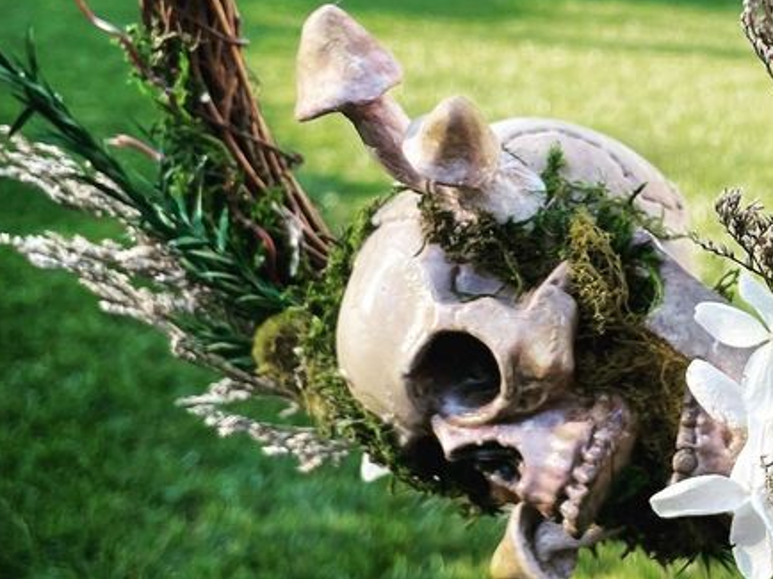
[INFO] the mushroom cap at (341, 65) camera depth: 26.9cm
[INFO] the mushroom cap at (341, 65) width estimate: 1.7cm
